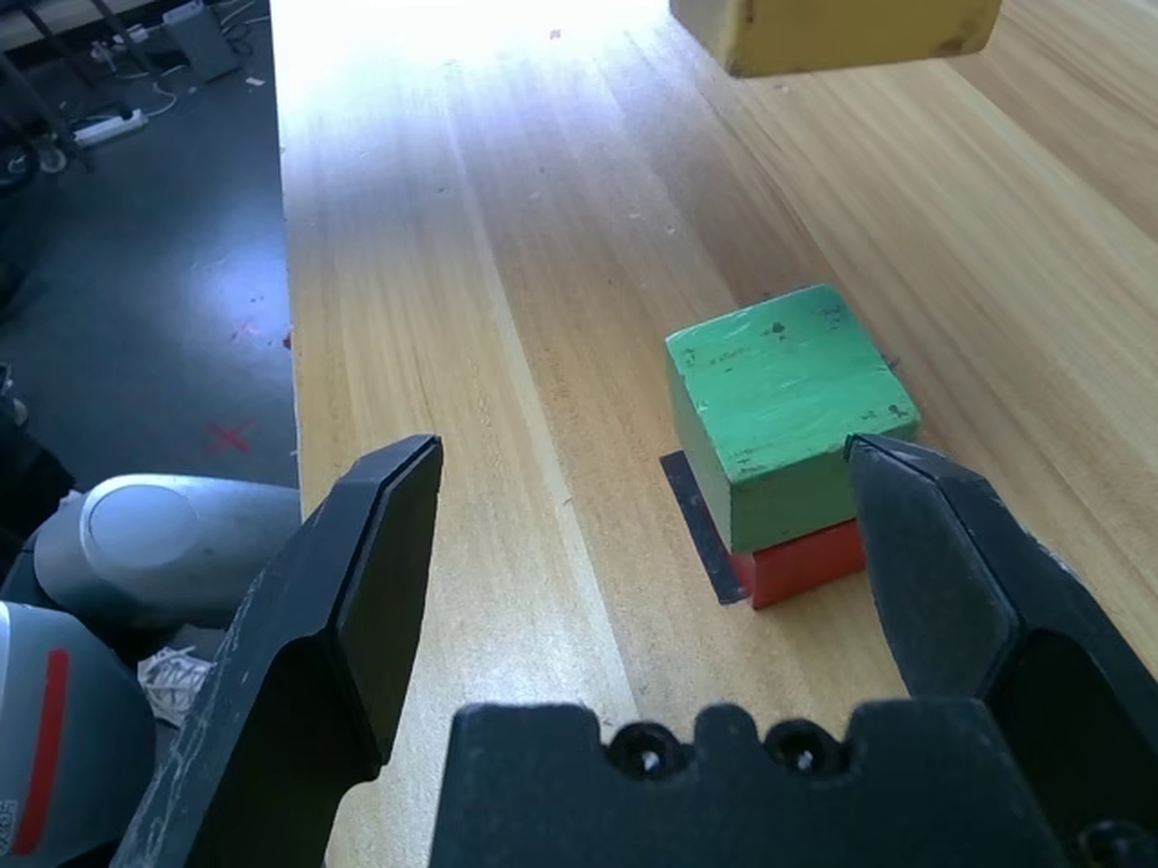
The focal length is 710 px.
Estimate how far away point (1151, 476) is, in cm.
20.4
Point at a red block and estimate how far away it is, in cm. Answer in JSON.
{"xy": [773, 574], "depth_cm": 18.6}
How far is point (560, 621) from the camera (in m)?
0.214
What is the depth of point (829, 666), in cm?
19.3
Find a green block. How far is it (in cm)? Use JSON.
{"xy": [773, 380], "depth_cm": 15.3}
